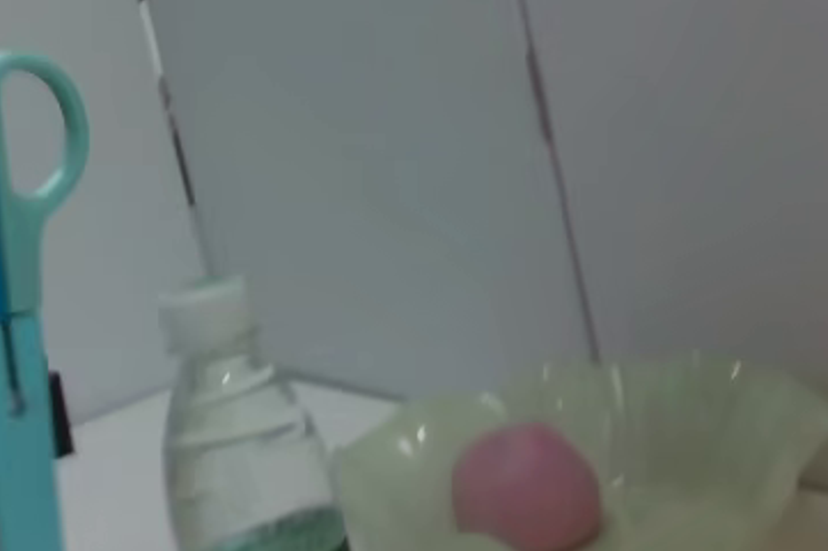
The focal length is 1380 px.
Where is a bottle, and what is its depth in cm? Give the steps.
Location: (253, 508)
Edges: (173, 531), (330, 489)
Size in the image = sqrt((330 - 173)^2 + (531 - 489)^2) = 163 px
True size ≈ 5.7 cm
Depth = focal length * true size / size in the image = 1380 * 5.7 / 163 = 48.3 cm
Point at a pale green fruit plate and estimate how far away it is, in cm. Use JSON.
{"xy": [696, 446], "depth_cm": 63.4}
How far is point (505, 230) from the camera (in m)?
0.753
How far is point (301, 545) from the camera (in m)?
0.469
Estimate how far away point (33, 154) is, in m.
1.000
